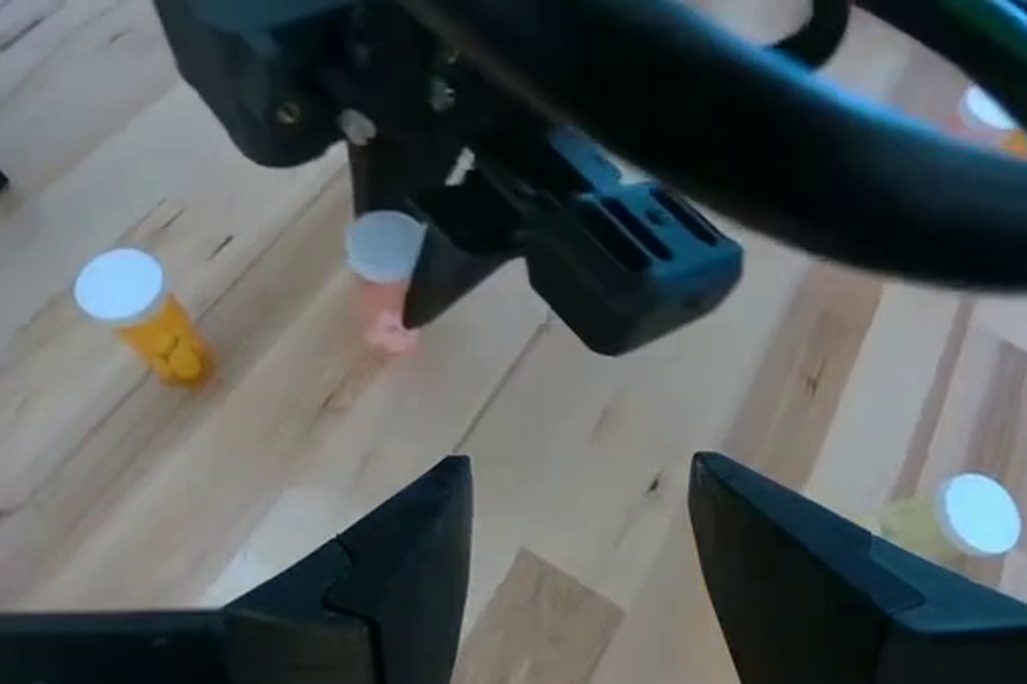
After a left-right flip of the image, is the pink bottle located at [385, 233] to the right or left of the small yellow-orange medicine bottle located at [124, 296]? left
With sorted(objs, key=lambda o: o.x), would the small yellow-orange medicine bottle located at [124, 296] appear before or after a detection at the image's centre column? before
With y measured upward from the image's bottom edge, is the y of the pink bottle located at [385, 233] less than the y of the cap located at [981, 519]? no
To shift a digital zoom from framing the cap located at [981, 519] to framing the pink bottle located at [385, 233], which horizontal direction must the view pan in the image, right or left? left
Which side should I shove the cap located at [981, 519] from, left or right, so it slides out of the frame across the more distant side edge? right
